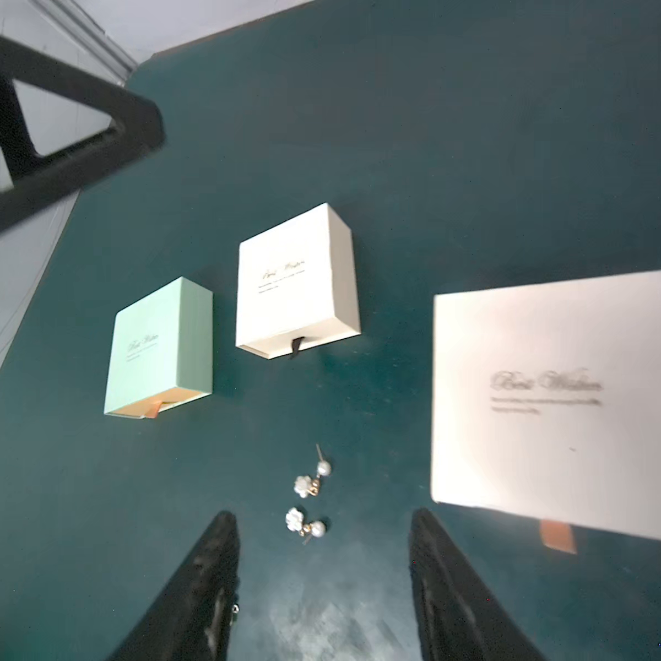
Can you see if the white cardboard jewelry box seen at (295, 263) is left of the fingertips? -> yep
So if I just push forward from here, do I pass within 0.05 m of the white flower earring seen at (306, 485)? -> nope
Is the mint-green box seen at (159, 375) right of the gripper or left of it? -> Should be left.
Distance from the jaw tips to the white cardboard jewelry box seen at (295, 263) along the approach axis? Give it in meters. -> Approx. 0.185 m.
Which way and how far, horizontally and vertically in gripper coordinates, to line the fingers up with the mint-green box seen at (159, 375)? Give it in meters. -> The alignment correction needed for the mint-green box seen at (159, 375) in the gripper frame is 0.121 m to the left and 0.076 m down.
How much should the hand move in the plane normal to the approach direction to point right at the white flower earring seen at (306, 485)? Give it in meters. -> The gripper should go 0.003 m to the left and 0.103 m down.
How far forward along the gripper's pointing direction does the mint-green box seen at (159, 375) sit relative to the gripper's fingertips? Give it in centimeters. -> It's 18.4 cm.
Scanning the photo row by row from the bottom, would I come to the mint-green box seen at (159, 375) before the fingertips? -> Nope.
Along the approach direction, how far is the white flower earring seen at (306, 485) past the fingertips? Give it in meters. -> 0.107 m ahead.
